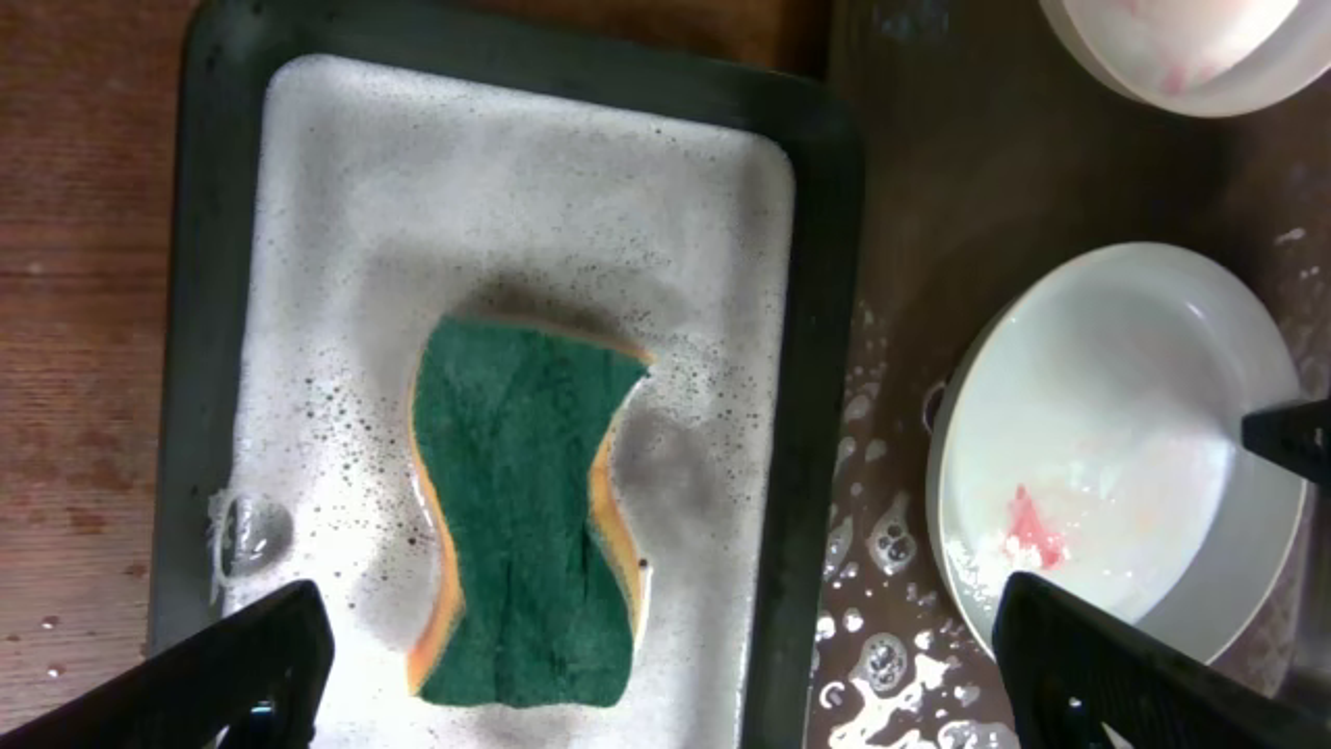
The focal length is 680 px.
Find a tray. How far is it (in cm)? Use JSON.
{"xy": [209, 313], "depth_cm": 19.6}
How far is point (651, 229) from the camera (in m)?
0.235
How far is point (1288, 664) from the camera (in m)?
0.324
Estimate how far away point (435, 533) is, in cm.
21.7
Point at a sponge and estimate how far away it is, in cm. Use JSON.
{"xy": [520, 510], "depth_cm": 19.8}
